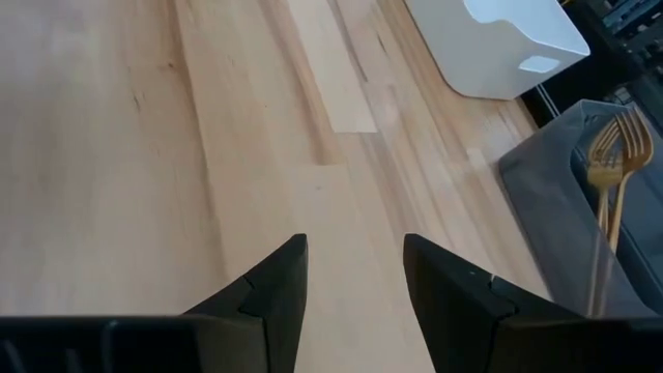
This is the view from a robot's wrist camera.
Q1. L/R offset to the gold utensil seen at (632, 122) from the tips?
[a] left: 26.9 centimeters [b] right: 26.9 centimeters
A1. b

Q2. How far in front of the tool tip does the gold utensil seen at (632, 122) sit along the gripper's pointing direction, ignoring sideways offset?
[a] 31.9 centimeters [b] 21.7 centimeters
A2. b

